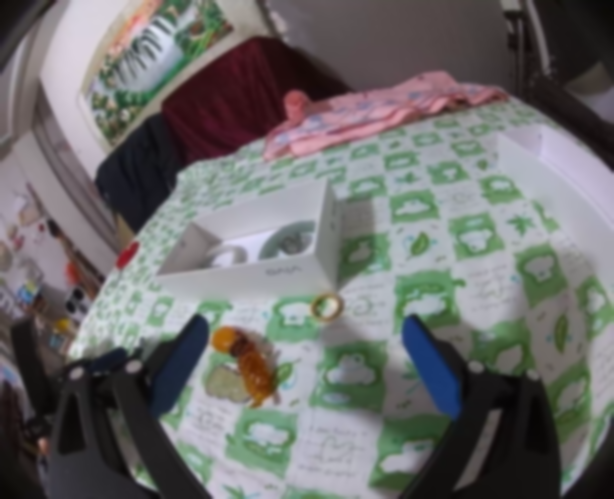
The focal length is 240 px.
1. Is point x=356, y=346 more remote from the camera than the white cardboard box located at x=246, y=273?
Nope
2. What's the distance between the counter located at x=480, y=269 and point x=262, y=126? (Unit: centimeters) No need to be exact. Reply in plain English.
The distance of the counter located at x=480, y=269 from point x=262, y=126 is about 60 centimeters.
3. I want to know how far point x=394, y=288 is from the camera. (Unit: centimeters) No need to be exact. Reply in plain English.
From where the picture was taken, point x=394, y=288 is about 15 centimeters away.
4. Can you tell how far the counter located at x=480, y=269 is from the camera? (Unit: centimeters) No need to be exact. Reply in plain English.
By my estimate, the counter located at x=480, y=269 is 13 centimeters from the camera.
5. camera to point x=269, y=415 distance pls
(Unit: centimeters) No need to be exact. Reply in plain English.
Point x=269, y=415 sits 12 centimeters from the camera.
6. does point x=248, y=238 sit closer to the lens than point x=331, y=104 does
Yep
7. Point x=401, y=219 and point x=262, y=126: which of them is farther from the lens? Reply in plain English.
Seen from the camera, of point x=401, y=219 and point x=262, y=126 the further one is point x=262, y=126.
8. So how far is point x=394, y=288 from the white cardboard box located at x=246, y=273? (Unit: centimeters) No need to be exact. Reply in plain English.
The vector from point x=394, y=288 to the white cardboard box located at x=246, y=273 has a length of 11 centimeters.
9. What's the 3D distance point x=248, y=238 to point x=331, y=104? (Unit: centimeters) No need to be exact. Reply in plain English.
The straight-line distance between point x=248, y=238 and point x=331, y=104 is 53 centimeters.
